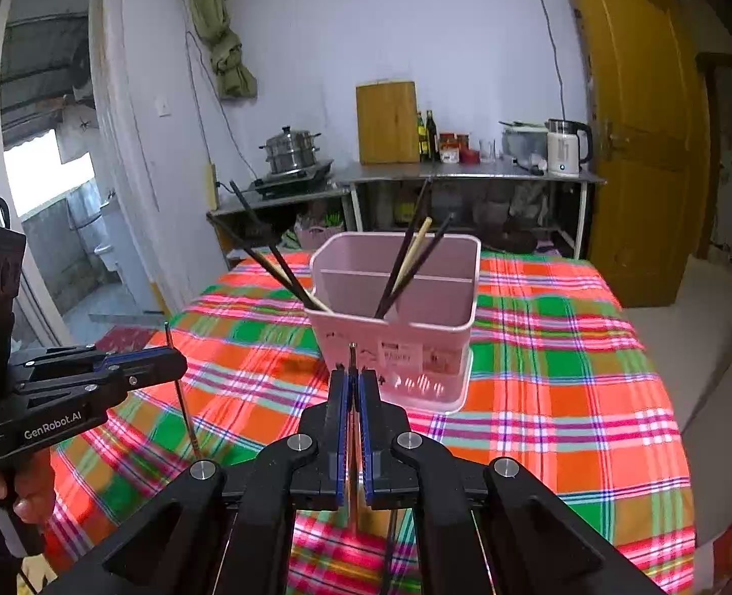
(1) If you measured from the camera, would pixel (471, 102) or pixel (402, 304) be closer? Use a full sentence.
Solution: In this photo, of pixel (471, 102) and pixel (402, 304), the one closer to the camera is pixel (402, 304).
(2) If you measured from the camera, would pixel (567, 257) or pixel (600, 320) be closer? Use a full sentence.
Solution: In this photo, of pixel (567, 257) and pixel (600, 320), the one closer to the camera is pixel (600, 320).
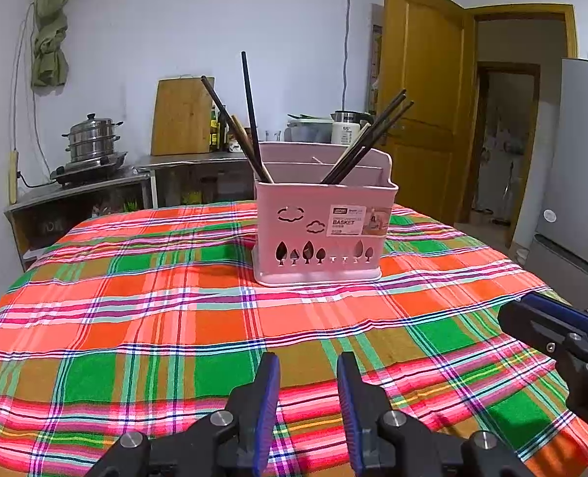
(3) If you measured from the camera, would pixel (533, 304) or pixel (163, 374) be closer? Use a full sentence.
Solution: In this photo, of pixel (533, 304) and pixel (163, 374), the one closer to the camera is pixel (533, 304).
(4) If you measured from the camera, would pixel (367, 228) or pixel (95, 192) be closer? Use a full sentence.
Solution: In this photo, of pixel (367, 228) and pixel (95, 192), the one closer to the camera is pixel (367, 228).
